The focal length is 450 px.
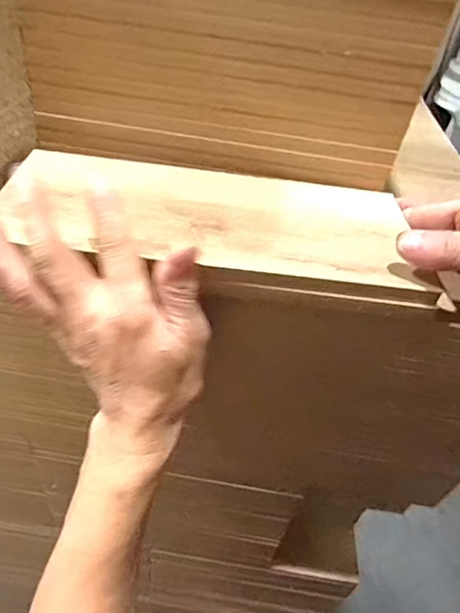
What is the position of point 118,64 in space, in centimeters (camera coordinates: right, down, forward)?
(-8.6, -18.6, 34.9)

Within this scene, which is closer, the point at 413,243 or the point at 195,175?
the point at 413,243

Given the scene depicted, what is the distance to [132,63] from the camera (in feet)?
1.139

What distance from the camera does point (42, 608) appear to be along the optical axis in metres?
0.278

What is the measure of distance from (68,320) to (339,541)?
0.601 m

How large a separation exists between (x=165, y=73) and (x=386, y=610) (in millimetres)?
1729

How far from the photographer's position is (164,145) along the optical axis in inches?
15.34

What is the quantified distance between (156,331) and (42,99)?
0.799 ft

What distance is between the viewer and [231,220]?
322 mm

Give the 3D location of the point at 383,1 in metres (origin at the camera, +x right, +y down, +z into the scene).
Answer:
(0.099, -0.199, 0.304)

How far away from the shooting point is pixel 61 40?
0.341 m

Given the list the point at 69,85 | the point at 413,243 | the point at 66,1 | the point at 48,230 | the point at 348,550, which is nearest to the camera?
the point at 48,230

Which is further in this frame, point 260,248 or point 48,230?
point 260,248

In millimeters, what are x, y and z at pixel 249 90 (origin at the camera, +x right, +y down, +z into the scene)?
(15, -166, 352)

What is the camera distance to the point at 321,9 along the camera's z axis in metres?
0.309

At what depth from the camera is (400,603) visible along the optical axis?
4.851ft

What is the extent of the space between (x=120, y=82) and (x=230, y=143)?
0.098 meters

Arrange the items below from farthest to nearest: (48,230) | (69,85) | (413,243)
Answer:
(69,85)
(413,243)
(48,230)

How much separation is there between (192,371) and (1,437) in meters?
0.329

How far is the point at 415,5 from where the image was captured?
0.303m

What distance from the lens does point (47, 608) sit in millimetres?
276

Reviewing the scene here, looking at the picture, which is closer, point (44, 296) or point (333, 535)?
point (44, 296)

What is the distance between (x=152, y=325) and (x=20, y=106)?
0.760 ft
